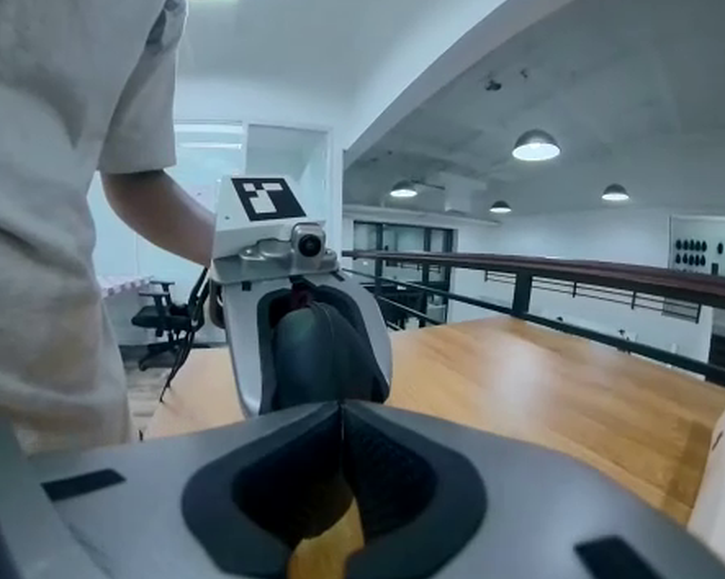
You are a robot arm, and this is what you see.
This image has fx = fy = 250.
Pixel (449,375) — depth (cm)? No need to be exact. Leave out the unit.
45
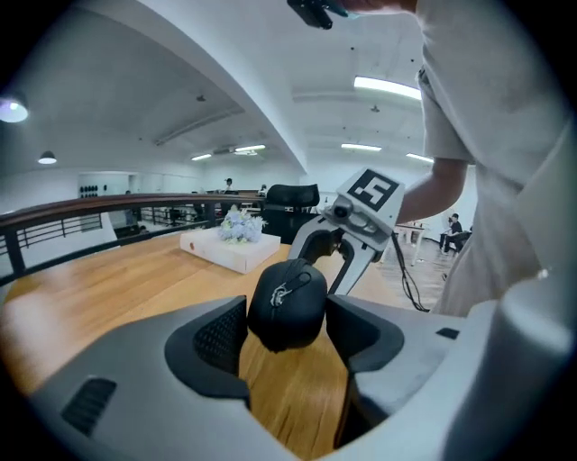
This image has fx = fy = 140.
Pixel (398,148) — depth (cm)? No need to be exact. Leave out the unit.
330
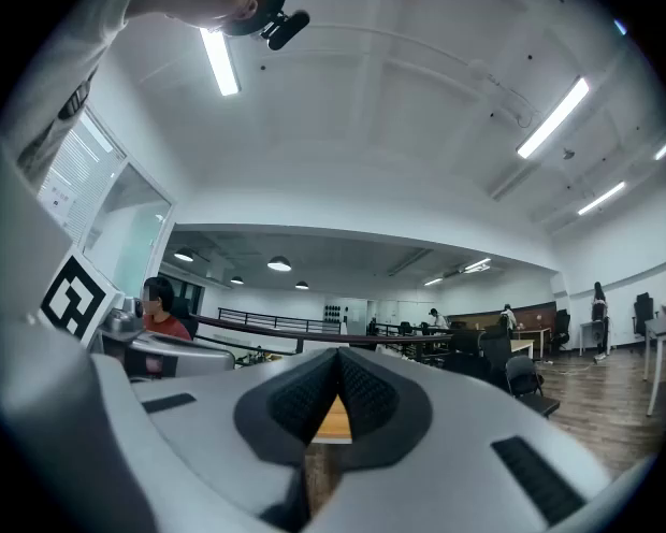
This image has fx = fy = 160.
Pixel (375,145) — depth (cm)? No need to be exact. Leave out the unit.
213
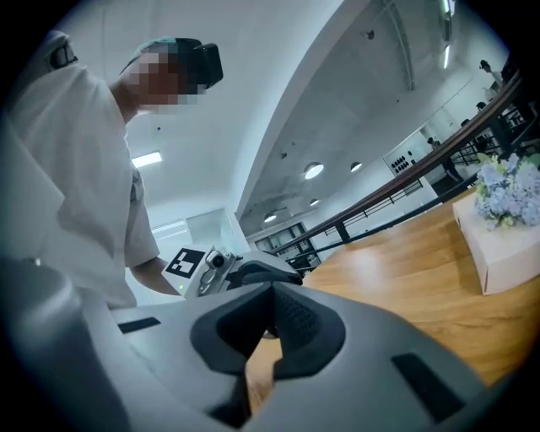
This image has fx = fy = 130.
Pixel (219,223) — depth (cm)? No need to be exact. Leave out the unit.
302
